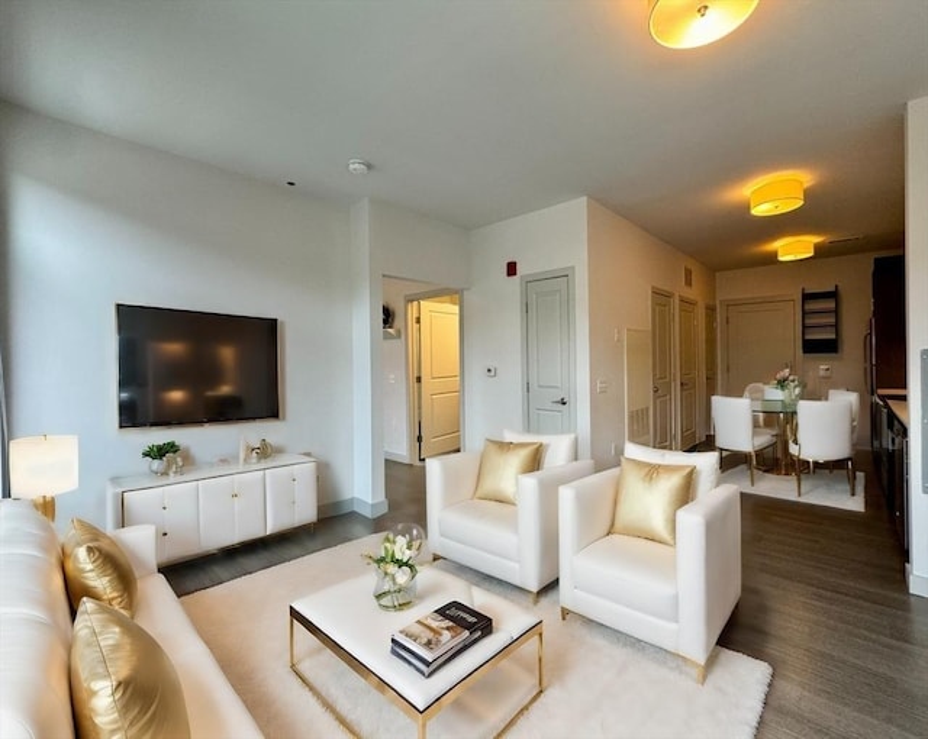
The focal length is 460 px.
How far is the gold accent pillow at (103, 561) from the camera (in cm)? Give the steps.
Opposite edges: (74, 518), (74, 613)
Real span: about 33.9 cm
Span in pixels = 613 - 518 = 95 px
Depth = focal length * real span / span in pixels = 460 * 33.9 / 95 = 164.1 cm
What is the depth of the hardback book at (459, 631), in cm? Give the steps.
Opposite edges: (400, 650), (474, 609)
Real span: about 29.9 cm
Span in pixels = sqrt((474 - 400)^2 + (650 - 609)^2) = 85 px
Depth = focal length * real span / span in pixels = 460 * 29.9 / 85 = 161.8 cm
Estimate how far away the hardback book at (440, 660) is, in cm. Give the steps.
Opposite edges: (390, 643), (486, 635)
Real span: about 32.2 cm
Span in pixels = sqrt((486 - 390)^2 + (643 - 635)^2) = 96 px
Depth = focal length * real span / span in pixels = 460 * 32.2 / 96 = 154.3 cm
